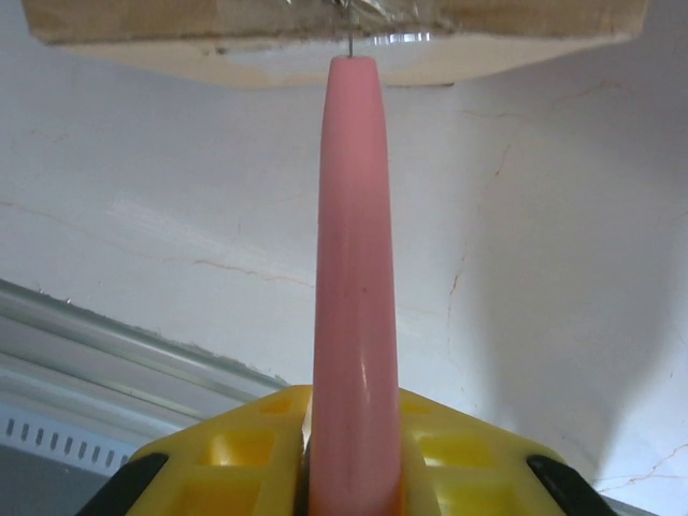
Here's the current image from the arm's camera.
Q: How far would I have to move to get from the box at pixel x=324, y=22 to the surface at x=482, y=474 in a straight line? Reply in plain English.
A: About 85 millimetres, straight-line.
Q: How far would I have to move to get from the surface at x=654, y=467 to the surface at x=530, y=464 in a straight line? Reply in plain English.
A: About 381 millimetres, straight-line.
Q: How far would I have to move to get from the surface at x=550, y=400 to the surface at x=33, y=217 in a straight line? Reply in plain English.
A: About 381 millimetres, straight-line.
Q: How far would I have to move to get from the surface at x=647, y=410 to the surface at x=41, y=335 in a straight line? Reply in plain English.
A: About 450 millimetres, straight-line.
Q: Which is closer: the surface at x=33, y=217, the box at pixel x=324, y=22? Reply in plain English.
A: The box at pixel x=324, y=22 is in front.
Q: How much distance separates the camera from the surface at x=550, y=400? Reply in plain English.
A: 316 millimetres or so.
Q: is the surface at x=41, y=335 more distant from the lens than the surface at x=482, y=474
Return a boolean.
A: true
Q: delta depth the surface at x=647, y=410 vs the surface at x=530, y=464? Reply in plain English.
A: I'd say 258 millimetres.
